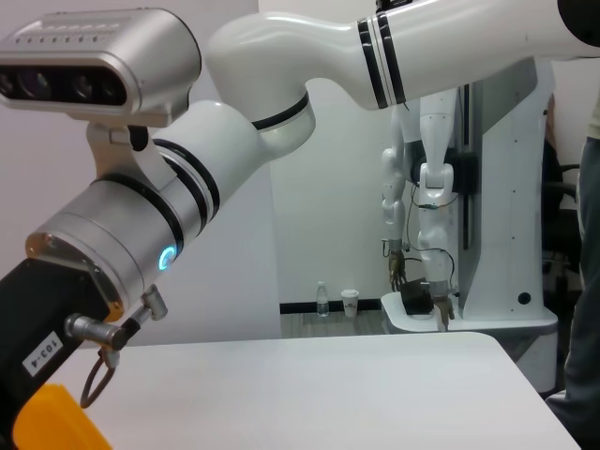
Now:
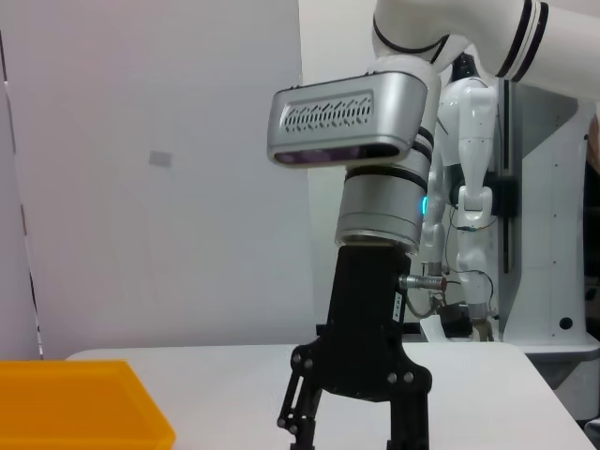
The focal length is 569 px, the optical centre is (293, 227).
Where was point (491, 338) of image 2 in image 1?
[451, 316]
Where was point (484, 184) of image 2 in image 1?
[445, 161]
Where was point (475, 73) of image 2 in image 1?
hidden
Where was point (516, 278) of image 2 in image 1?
[475, 255]
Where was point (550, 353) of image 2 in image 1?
[509, 328]
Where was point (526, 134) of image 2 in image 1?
[486, 110]
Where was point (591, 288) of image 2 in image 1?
[547, 262]
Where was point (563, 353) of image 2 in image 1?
[522, 328]
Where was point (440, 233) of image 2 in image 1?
[400, 211]
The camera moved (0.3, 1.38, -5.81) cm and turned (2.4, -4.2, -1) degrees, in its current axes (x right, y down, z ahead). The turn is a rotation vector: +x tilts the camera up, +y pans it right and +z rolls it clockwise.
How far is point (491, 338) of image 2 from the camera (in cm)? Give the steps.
In image 1: (451, 316)
Lens distortion: small
With the camera's turn undone = (451, 316) rotated by (-2.4, 4.2, 1) degrees = (497, 346)
Disparity in y = 346 - 338 = 8 px, too small to triangulate
Depth ~ 195.8 cm
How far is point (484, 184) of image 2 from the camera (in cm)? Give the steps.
In image 1: (445, 161)
Lens distortion: small
With the camera's turn undone = (445, 161) rotated by (-2.4, 4.2, 1) degrees = (491, 187)
Disparity in x = 491 - 484 = 7 px, too small to triangulate
Depth ~ 191.0 cm
